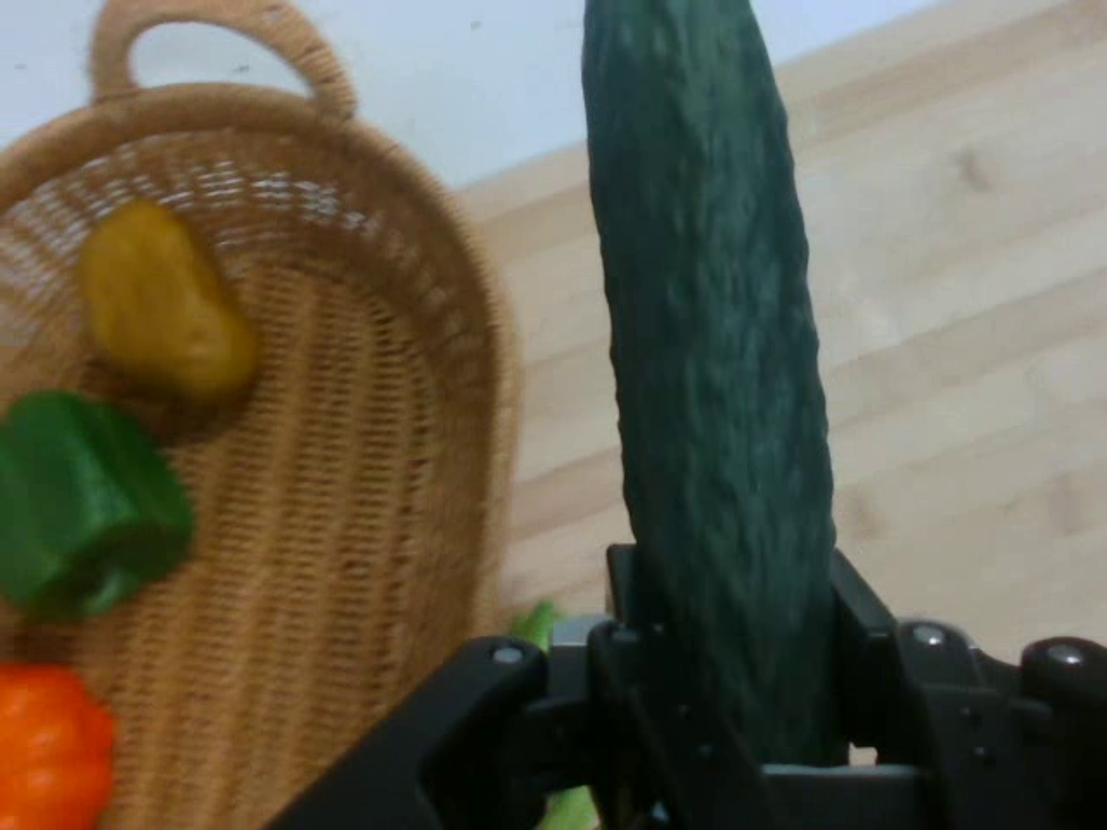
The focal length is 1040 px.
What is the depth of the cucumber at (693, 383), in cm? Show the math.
Real span ≈ 2.9 cm
Edges: (616, 392), (819, 369)
Apparent span = √((819 − 616)² + (392 − 369)²) = 204 px
Depth = focal length × real span ÷ apparent span = 1040 × 2.9 ÷ 204 = 14.8 cm
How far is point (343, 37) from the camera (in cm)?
50.4
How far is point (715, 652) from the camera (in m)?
0.14
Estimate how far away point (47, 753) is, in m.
0.38
